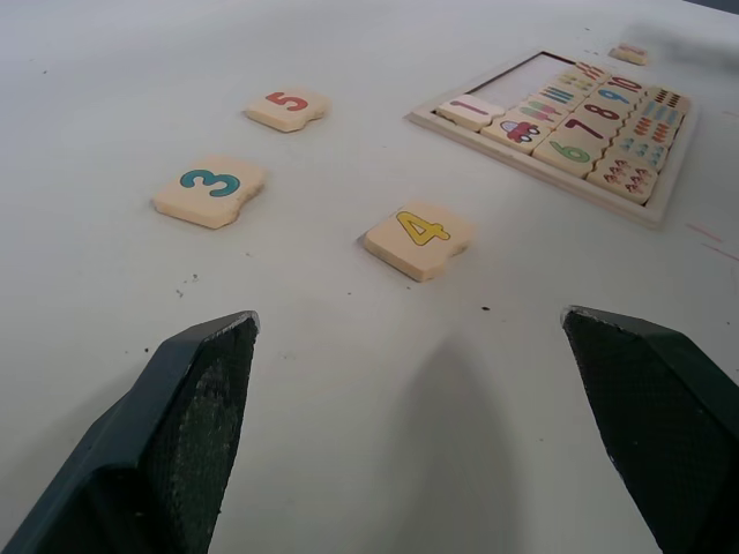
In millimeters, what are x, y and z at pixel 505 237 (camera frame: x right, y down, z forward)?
(51, -15, 171)

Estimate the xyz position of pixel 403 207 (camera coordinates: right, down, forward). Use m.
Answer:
(0.012, -0.026, 0.172)

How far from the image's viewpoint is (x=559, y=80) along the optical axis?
1.003 feet

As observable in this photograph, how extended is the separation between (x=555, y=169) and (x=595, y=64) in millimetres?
217

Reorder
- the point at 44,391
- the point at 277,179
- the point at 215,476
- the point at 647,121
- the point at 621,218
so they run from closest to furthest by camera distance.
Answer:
the point at 215,476
the point at 44,391
the point at 277,179
the point at 621,218
the point at 647,121

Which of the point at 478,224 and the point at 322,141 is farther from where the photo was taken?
the point at 322,141

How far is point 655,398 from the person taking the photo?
0.071m

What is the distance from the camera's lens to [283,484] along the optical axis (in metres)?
0.094

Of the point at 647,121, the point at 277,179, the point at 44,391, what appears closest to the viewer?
the point at 44,391

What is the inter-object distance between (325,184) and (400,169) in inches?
1.44

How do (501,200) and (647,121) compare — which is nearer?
(501,200)

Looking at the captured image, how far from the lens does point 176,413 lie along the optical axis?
0.062 m

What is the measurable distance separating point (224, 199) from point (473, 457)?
11.3 centimetres

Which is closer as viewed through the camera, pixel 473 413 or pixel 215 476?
pixel 215 476

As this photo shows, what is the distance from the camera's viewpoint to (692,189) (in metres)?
0.228

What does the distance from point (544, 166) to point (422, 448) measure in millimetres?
160

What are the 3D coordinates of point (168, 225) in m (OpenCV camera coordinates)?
(-0.065, -0.016, 0.144)

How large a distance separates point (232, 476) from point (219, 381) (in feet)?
0.093

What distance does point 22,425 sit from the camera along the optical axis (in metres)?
0.093

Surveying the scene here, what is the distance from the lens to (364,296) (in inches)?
5.39

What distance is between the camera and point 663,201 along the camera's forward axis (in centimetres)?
21.1

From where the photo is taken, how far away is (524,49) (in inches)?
14.07

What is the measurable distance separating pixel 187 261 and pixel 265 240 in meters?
0.025
